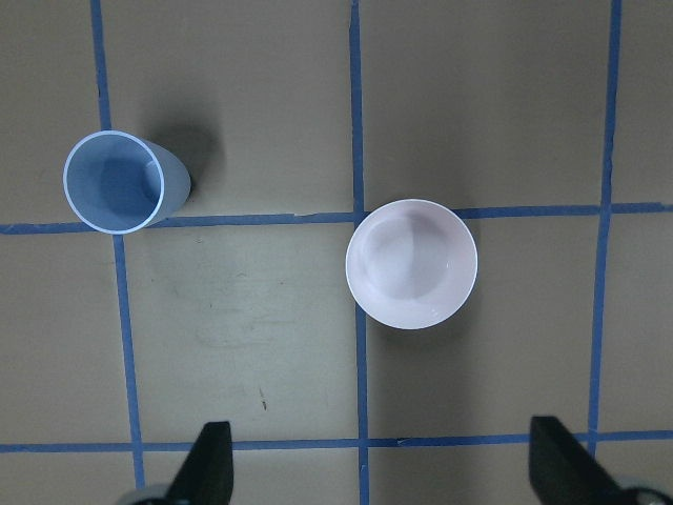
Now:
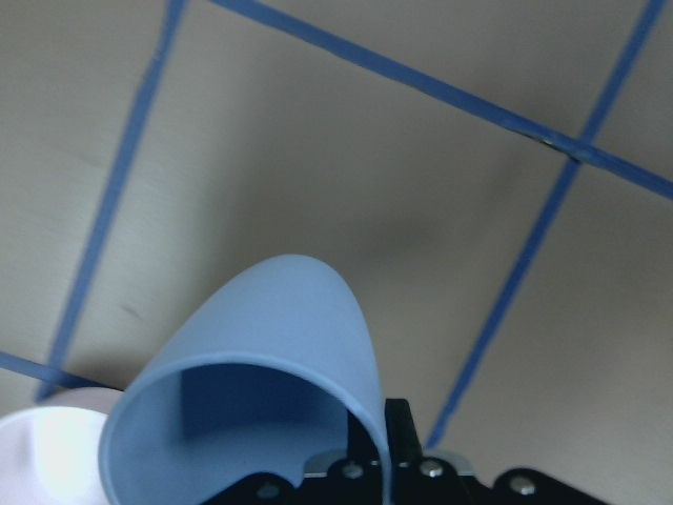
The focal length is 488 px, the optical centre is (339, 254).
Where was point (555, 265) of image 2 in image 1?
[637, 26]
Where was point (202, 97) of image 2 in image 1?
[381, 18]
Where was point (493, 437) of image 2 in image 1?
[645, 159]
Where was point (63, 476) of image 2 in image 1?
[380, 286]
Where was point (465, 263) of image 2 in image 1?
[577, 49]
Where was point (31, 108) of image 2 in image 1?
[292, 68]
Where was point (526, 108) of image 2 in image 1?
out of view
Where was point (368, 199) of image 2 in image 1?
[500, 35]
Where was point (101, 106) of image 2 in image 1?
[328, 49]
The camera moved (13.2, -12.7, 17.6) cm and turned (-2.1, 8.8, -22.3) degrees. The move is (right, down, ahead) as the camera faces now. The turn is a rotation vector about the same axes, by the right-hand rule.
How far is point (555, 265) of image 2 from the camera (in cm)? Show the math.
In image 1: (637, 26)
Lens distortion: small
With the camera's turn undone = (637, 26) rotated by (2.1, -8.8, 22.3) degrees = (607, 133)
Disparity in y = 133 − 265 = -132 px
Pixels from centre = 133 − 254 = -121 px
Depth = (focal length × move down − pixels from centre × move ahead) ÷ disparity = (488 × (-12.7) − (-121) × 17.6) ÷ (-132) = (-6197.6 − (-2129.6)) ÷ (-132) = -4068 ÷ (-132) = 30.8 cm
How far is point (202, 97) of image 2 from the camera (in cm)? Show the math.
In image 1: (381, 18)
Lens distortion: small
With the camera's turn undone = (381, 18) rotated by (2.1, -8.8, 22.3) degrees = (398, 19)
Disparity in x = 398 − 202 = 196 px
Pixels from centre = 398 − 339 = 59 px
Depth = (focal length × move right − pixels from centre × move ahead) ÷ disparity = (488 × 13.2 − 59 × 17.6) ÷ 196 = (6441.6 − 1038.4) ÷ 196 = 5403.2 ÷ 196 = 27.6 cm
